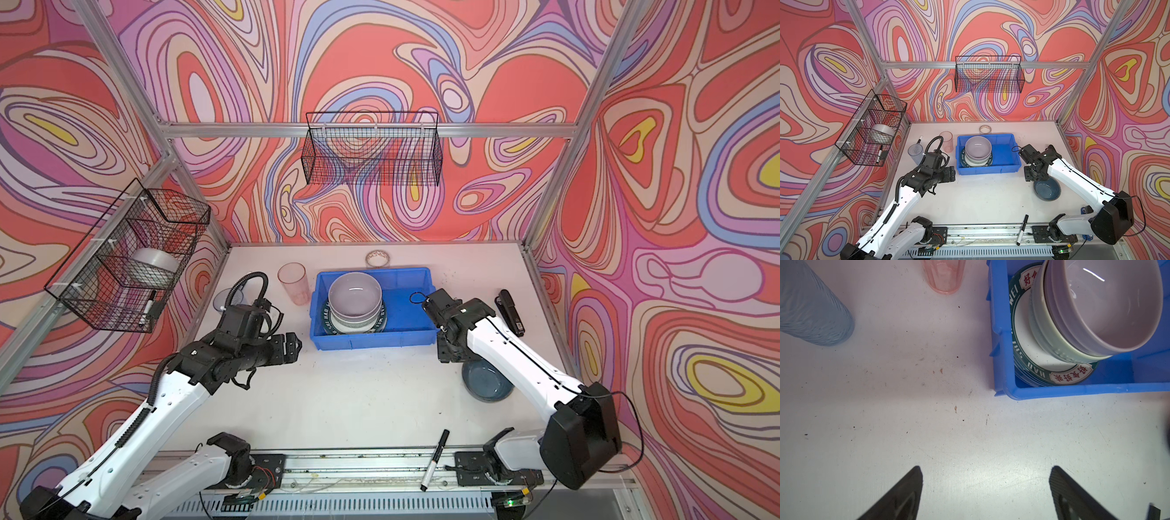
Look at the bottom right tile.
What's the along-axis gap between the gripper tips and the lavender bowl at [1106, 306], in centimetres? 18.9 centimetres.
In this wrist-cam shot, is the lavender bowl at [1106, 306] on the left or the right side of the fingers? Right.
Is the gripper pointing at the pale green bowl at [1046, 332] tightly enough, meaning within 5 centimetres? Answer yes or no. No.
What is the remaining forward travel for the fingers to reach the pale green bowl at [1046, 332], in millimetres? 140 millimetres.
